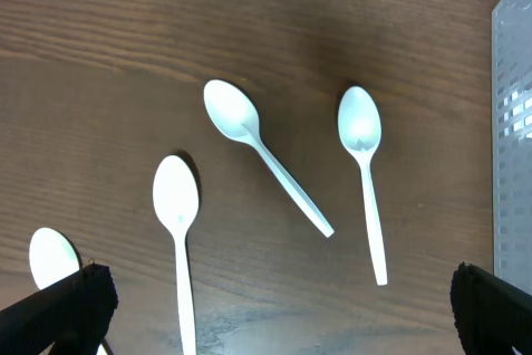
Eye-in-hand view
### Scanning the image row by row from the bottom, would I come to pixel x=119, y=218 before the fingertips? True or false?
false

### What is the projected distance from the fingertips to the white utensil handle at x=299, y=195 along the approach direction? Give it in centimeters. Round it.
about 19 centimeters

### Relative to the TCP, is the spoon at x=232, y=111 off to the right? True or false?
false

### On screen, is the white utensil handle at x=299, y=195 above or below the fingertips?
above

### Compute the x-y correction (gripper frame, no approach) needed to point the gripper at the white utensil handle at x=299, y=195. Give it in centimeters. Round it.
right by 2 centimeters / down by 10 centimeters

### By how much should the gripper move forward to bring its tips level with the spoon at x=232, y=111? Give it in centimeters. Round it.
about 24 centimeters

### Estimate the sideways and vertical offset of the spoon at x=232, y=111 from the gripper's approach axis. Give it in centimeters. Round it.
left by 4 centimeters / down by 3 centimeters

